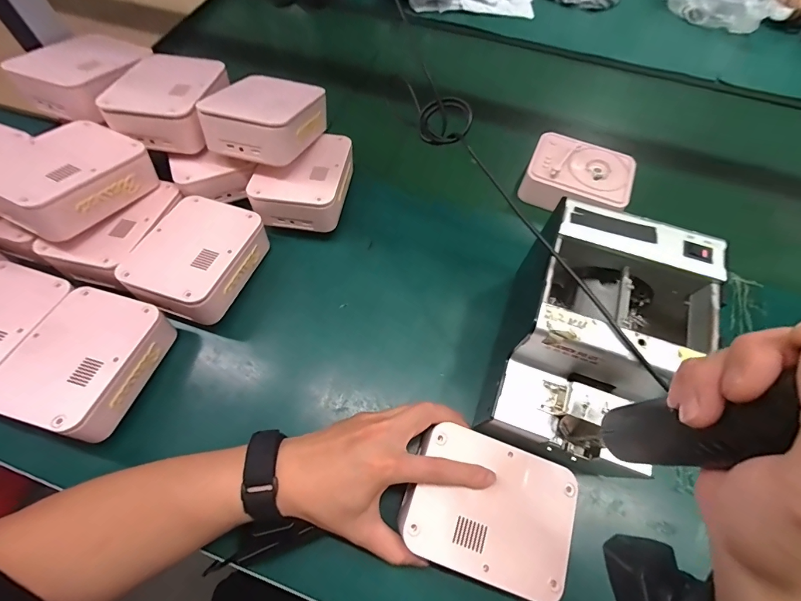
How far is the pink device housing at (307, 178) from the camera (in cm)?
44.9
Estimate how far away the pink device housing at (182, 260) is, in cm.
40.7
